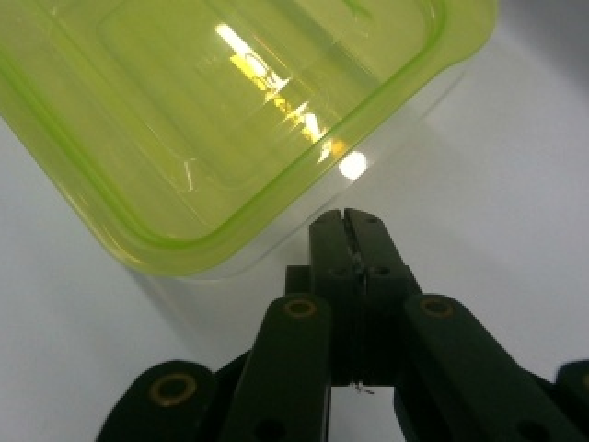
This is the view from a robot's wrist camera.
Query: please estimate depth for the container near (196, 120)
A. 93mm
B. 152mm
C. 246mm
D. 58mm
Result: B
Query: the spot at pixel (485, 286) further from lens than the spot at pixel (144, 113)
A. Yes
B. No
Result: B
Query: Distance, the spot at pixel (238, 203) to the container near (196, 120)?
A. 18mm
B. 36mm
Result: B
